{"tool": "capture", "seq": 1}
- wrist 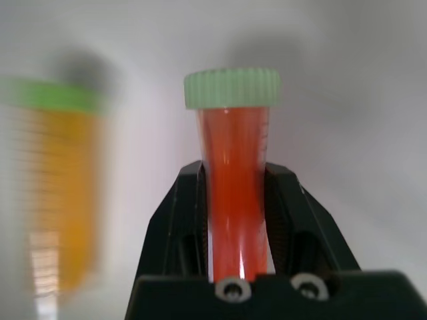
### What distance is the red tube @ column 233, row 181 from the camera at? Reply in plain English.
Its depth is about 88 mm.

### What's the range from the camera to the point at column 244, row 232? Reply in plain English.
Around 93 mm.

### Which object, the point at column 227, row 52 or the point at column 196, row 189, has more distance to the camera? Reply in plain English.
The point at column 227, row 52.

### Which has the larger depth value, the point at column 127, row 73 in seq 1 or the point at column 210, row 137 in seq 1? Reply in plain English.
The point at column 127, row 73 in seq 1 is farther.

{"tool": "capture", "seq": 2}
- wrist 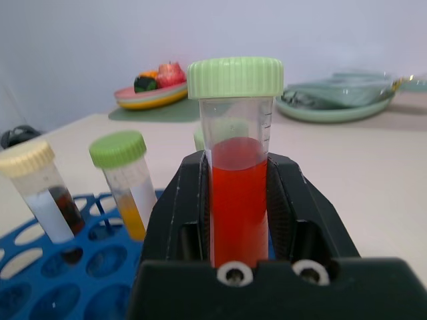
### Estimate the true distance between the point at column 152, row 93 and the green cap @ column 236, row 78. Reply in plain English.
approx 567 mm

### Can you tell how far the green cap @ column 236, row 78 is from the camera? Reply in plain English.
Roughly 76 mm from the viewpoint.

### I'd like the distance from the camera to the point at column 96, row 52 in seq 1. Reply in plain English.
Close to 139 mm.

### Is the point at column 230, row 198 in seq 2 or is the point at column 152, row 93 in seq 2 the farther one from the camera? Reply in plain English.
It would be the point at column 152, row 93 in seq 2.

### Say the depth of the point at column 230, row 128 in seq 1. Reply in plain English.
Somewhere near 82 mm.

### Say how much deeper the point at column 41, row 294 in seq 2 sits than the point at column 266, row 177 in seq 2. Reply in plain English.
Estimated 54 mm.

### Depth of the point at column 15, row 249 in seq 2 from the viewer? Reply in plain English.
Estimated at 197 mm.

